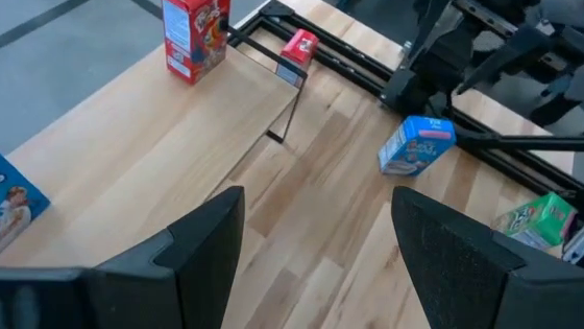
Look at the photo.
Q1. If a curtain were drawn across the photo starting from the left edge, would the blue box at <422, 139> be hidden before the centre is?
A1. no

Q2. If the camera pans steadily, which direction, left or right, keeps the blue box at <422, 139> in view the longest?
A2. right

